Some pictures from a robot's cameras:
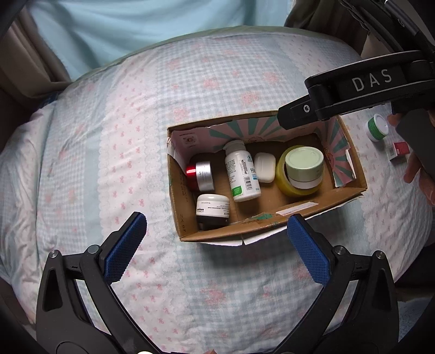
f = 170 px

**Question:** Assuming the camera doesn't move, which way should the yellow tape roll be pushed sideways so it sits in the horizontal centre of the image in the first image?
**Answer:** Left.

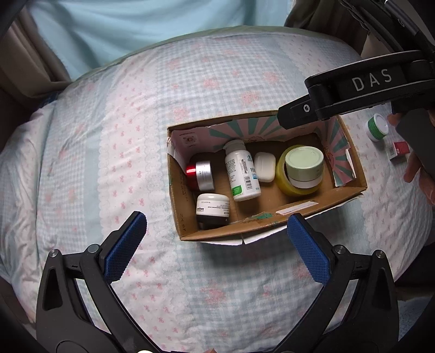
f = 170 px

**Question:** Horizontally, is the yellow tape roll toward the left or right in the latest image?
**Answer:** Right.

